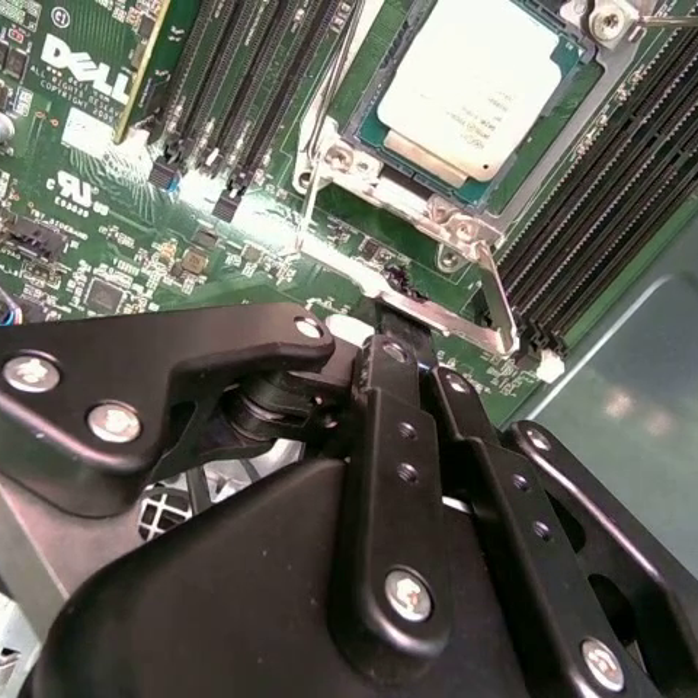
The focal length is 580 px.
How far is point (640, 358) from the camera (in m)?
0.191
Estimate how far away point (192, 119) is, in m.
0.172
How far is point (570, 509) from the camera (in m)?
0.108
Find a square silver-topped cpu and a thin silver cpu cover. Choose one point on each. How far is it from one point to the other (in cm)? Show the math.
Square silver-topped cpu: pixel (473, 82), depth ≈ 16.4 cm
Thin silver cpu cover: pixel (547, 146), depth ≈ 17.9 cm
Difference in the image plane ≈ 3.0 cm
Depth difference = 17.9 − 16.4 = 1.5 cm
Straight-line distance = √(difference in the image plane² + depth difference²) = √(3.0² + 1.5²) = 3.4 cm
